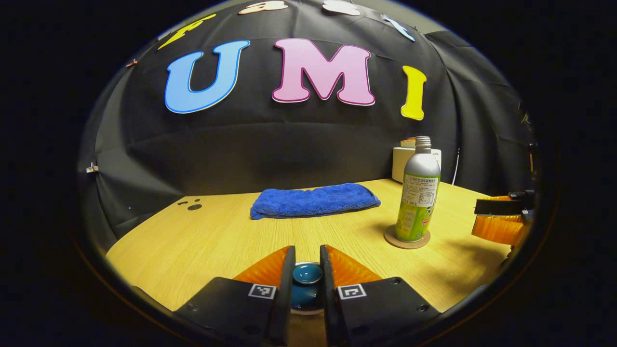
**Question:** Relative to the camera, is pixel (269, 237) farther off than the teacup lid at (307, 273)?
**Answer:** Yes

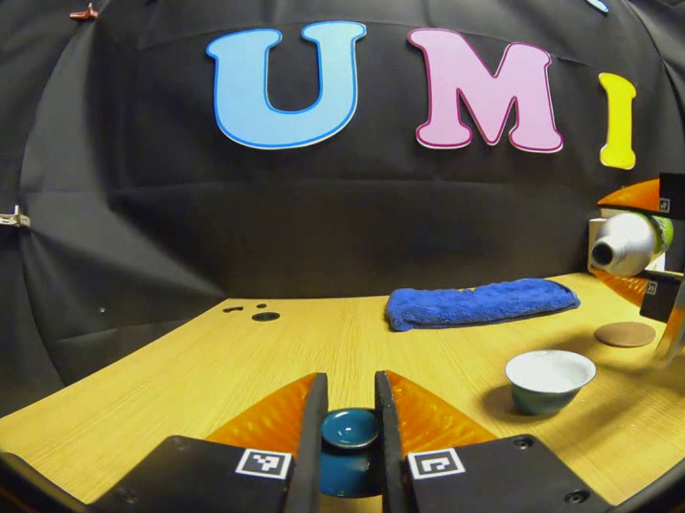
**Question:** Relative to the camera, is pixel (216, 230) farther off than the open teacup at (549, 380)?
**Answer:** Yes

